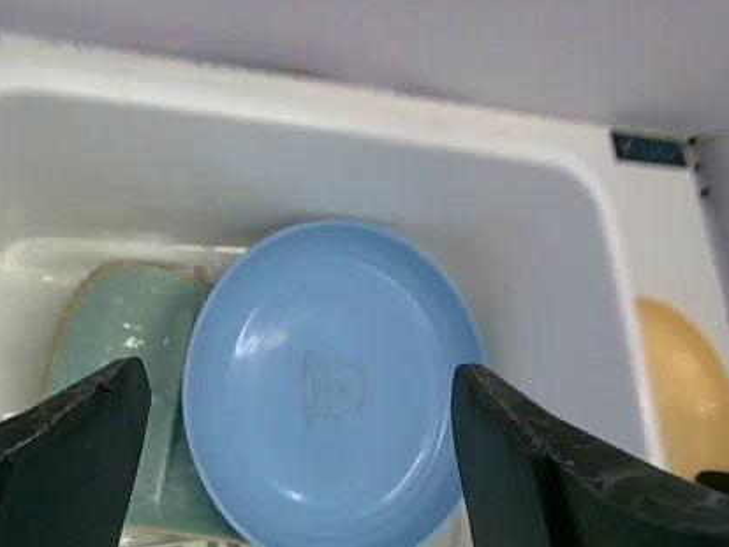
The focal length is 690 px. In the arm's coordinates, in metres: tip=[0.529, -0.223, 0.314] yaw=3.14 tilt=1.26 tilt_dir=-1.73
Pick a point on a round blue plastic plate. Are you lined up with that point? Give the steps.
Round blue plastic plate: at (328, 345)
Going straight down, the gripper lands at: (91, 477)
Error right in the picture ≈ 0.116 m
Error up in the picture ≈ 0.075 m
Picture right, in the arm's axes = (cos(yaw), sin(yaw)) = (cos(3.14), sin(3.14)) = (-1.000, 0.002)
Picture up, in the arm's axes = (-sin(yaw), cos(yaw)) = (-0.002, -1.000)
Move = error right · picture right + error up · picture up = 0.116 · (-1.000, 0.002) + 0.075 · (-0.002, -1.000) = (-0.116, -0.075) m
New position = tip + move = (0.529, -0.223) + (-0.116, -0.075) = (0.413, -0.298) m
Length of the move = √((-0.116)² + (-0.075)²) = 0.138 m
Lined up (within 0.02 m)? 0.138 ≥ 0.02, so no
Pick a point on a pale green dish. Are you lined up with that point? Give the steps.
Pale green dish: at (132, 310)
Going straight down, the gripper lands at: (91, 477)
Error right in the picture ≈ 0.004 m
Error up in the picture ≈ 0.081 m
Picture right, in the arm's axes = (cos(yaw), sin(yaw)) = (cos(3.14), sin(3.14)) = (-1.000, 0.002)
Picture up, in the arm's axes = (-sin(yaw), cos(yaw)) = (-0.002, -1.000)
Move = error right · picture right + error up · picture up = 0.004 · (-1.000, 0.002) + 0.081 · (-0.002, -1.000) = (-0.004, -0.081) m
New position = tip + move = (0.529, -0.223) + (-0.004, -0.081) = (0.525, -0.304) m
Length of the move = √((-0.004)² + (-0.081)²) = 0.081 m
Lined up (within 0.02 m)? 0.081 ≥ 0.02, so no
